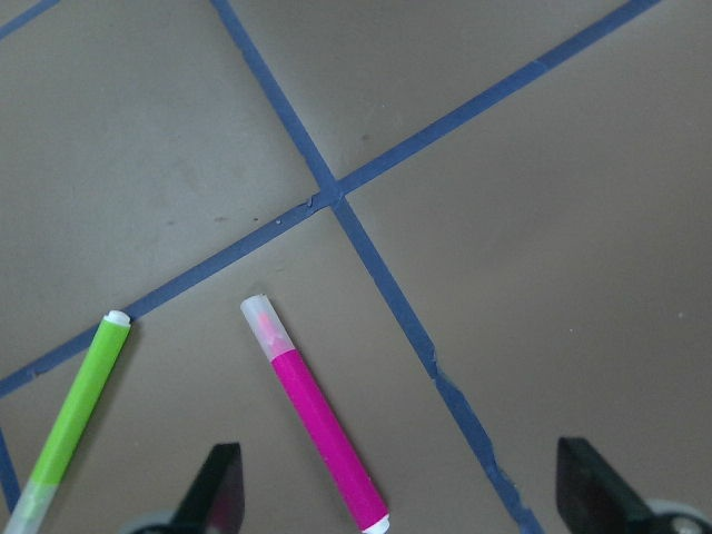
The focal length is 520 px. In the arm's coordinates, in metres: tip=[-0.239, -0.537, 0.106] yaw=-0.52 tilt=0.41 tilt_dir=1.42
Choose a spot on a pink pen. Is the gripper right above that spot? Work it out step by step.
Pink pen: at (367, 506)
Where the gripper would land: (415, 435)
Offset right in the picture ~ -0.024 m
Offset up in the picture ~ -0.031 m
Picture right, in the arm's axes = (cos(yaw), sin(yaw)) = (cos(-0.52), sin(-0.52)) = (0.868, -0.497)
Picture up, in the arm's axes = (-sin(yaw), cos(yaw)) = (0.497, 0.868)
Move = offset right * picture right + offset up * picture up = -0.024 * (0.868, -0.497) + (-0.031) * (0.497, 0.868) = (-0.036, -0.015) m
Target = tip + move = (-0.239, -0.537) + (-0.036, -0.015) = (-0.275, -0.552) m
Length of the move = sqrt((-0.036)**2 + (-0.015)**2) = 0.039 m
Lined up (within 0.02 m)? 0.039 >= 0.02, so no
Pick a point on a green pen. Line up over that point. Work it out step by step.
Green pen: at (56, 456)
Where the gripper would land: (415, 435)
Offset right in the picture ~ -0.193 m
Offset up in the picture ~ -0.008 m
Picture right, in the arm's axes = (cos(yaw), sin(yaw)) = (cos(-0.52), sin(-0.52)) = (0.868, -0.497)
Picture up, in the arm's axes = (-sin(yaw), cos(yaw)) = (0.497, 0.868)
Move = offset right * picture right + offset up * picture up = -0.193 * (0.868, -0.497) + (-0.008) * (0.497, 0.868) = (-0.172, 0.089) m
Target = tip + move = (-0.239, -0.537) + (-0.172, 0.089) = (-0.411, -0.448) m
Length of the move = sqrt((-0.172)**2 + 0.089**2) = 0.194 m
Lined up before the move (within 0.02 m)? 0.194 >= 0.02, so no
